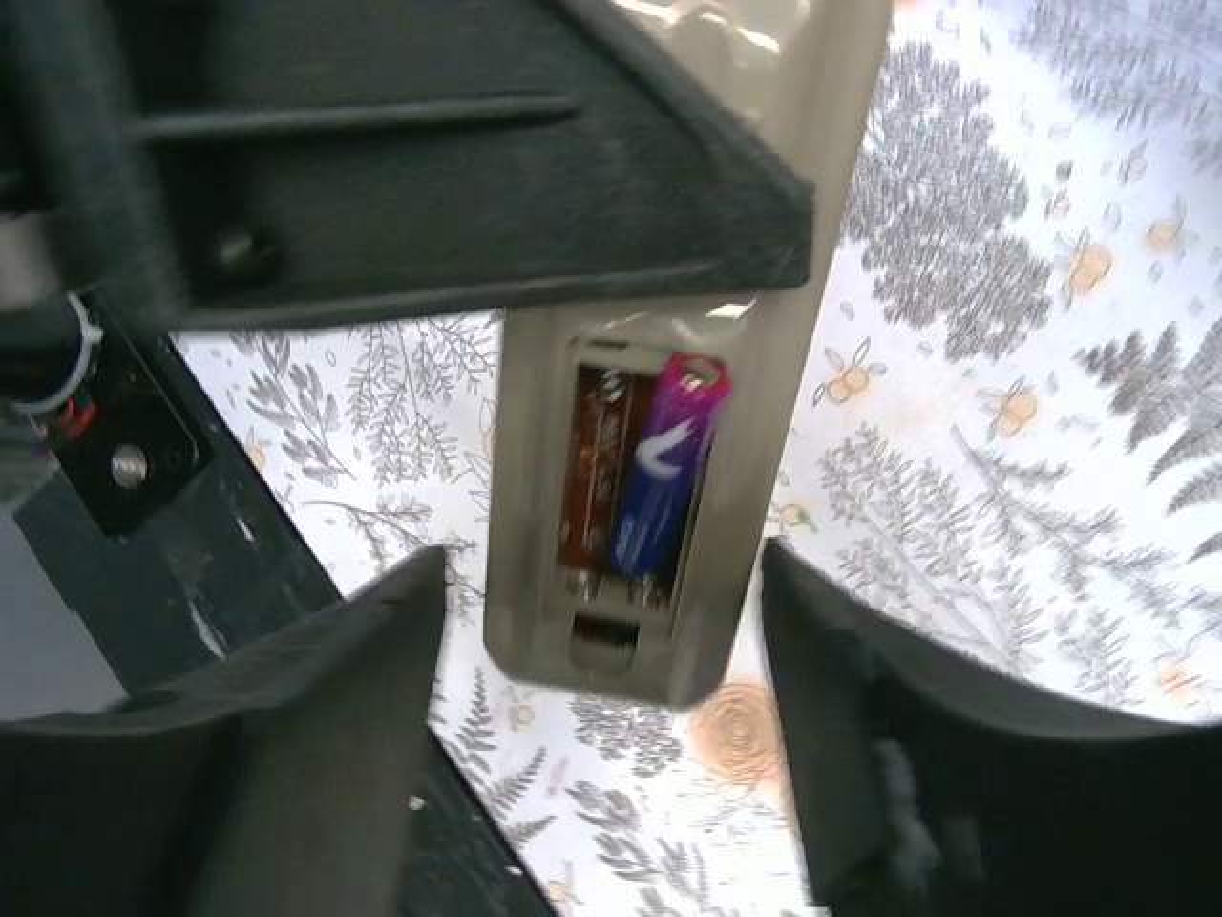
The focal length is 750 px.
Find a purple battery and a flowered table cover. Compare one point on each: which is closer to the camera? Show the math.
Purple battery: pixel (694, 383), depth: about 11.5 cm
Flowered table cover: pixel (1003, 467), depth: about 28.0 cm
Compare the depths: 11.5 < 28.0
Answer: purple battery
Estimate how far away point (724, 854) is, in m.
0.295
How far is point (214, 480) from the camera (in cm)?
36.1
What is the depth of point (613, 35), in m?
0.086
